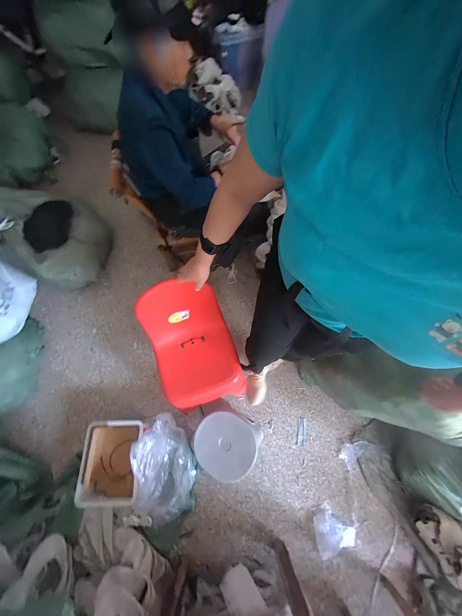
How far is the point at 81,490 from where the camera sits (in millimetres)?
905

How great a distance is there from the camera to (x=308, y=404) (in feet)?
3.875

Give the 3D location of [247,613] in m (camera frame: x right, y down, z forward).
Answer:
(0.051, 0.957, 0.718)

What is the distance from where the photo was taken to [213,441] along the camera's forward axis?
3.050 feet

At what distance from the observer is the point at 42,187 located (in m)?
1.806

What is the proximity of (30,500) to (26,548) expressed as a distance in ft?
0.517

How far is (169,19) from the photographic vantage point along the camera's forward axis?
0.600 metres

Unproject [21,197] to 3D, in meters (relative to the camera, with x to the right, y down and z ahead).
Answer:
(-1.231, -0.649, 1.347)

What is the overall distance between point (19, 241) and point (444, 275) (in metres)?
1.746

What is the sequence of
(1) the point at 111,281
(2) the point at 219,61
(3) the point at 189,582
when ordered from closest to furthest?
(3) the point at 189,582, (1) the point at 111,281, (2) the point at 219,61

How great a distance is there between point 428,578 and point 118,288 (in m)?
2.021

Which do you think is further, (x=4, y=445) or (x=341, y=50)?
(x=4, y=445)

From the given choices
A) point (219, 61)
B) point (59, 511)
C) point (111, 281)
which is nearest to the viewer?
point (59, 511)

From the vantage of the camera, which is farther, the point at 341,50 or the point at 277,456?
the point at 277,456

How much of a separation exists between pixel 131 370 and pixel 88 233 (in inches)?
33.98

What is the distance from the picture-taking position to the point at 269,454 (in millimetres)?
1105

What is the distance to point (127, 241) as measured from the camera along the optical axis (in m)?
1.502

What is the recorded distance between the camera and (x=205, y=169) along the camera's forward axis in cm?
125.7

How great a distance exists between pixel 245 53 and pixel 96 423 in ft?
9.786

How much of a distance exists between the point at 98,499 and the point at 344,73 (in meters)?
1.338

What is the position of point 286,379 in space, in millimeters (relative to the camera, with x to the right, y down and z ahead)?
(296, 384, 1230)

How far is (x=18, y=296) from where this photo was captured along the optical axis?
43.93 inches

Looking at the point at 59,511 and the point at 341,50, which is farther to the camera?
the point at 59,511
